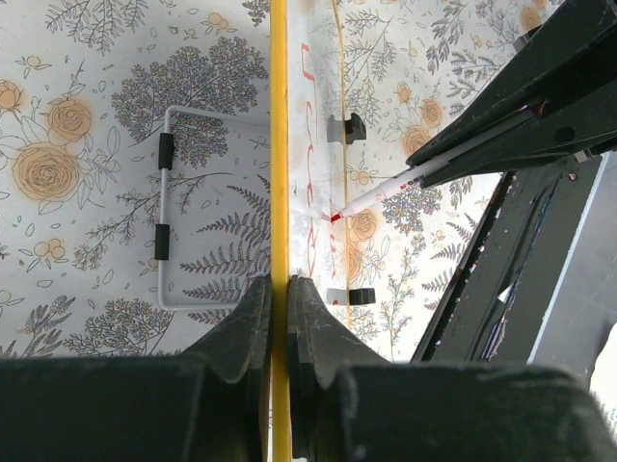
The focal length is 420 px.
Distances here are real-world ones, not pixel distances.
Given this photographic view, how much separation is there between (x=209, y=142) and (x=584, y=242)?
1.562ft

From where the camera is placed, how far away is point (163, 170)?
30.1cm

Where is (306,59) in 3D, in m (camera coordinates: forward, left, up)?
(0.191, 0.001, 0.079)

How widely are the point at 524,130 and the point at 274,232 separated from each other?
0.139 meters

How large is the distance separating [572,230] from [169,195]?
1.560 feet

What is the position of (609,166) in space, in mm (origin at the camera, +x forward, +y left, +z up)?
(565, -402, 85)

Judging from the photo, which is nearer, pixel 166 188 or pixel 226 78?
pixel 166 188

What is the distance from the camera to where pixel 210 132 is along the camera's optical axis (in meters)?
0.323

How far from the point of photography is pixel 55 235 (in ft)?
0.881

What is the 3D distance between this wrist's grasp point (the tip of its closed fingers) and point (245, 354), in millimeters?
71

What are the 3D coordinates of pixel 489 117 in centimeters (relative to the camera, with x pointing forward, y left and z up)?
(21.4, -9.2, 5.7)

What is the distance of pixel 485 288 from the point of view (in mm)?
444

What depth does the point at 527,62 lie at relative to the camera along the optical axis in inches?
7.54

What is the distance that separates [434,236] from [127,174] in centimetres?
28.9

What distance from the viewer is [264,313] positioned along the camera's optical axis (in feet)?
0.343

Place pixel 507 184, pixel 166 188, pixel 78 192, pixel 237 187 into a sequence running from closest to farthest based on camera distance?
pixel 78 192 < pixel 166 188 < pixel 237 187 < pixel 507 184

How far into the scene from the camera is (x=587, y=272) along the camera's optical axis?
524mm

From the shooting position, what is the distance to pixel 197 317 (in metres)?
0.306

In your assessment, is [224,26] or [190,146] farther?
[224,26]

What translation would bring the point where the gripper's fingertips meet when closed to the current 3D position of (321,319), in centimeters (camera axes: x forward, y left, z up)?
(-4.8, -1.1, -0.1)

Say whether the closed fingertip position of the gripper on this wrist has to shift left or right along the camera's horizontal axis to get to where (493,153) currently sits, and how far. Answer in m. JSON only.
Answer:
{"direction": "right", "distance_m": 0.102}

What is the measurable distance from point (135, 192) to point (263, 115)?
0.403 ft

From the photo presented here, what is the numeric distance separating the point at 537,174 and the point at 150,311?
452 mm

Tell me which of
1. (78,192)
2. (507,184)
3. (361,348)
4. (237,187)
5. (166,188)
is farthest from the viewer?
(507,184)

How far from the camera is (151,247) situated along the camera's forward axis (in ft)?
0.970

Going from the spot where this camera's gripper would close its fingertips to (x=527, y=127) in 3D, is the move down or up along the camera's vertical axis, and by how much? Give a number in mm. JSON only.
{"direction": "up", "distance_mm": 69}

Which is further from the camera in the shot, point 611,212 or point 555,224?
point 611,212
